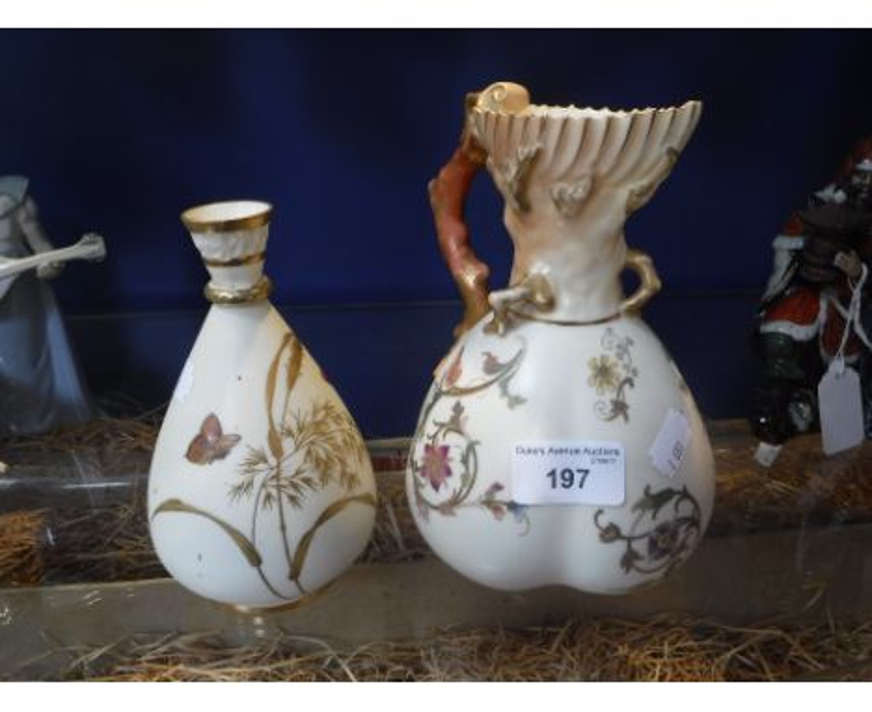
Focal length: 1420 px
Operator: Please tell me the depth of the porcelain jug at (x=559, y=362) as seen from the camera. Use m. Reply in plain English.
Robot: Relative to the camera, the porcelain jug at (x=559, y=362) sits at a depth of 0.486 m.
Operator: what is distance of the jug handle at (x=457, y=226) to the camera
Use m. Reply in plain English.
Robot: The jug handle at (x=457, y=226) sits 0.524 m from the camera.
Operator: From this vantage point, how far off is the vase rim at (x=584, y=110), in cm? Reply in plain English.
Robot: The vase rim at (x=584, y=110) appears at a camera distance of 50.4 cm.
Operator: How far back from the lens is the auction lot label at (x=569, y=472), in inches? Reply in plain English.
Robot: In this image, the depth of the auction lot label at (x=569, y=472) is roughly 19.0 in.
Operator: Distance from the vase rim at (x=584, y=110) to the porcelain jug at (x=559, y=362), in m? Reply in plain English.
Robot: The distance from the porcelain jug at (x=559, y=362) to the vase rim at (x=584, y=110) is 0.092 m.
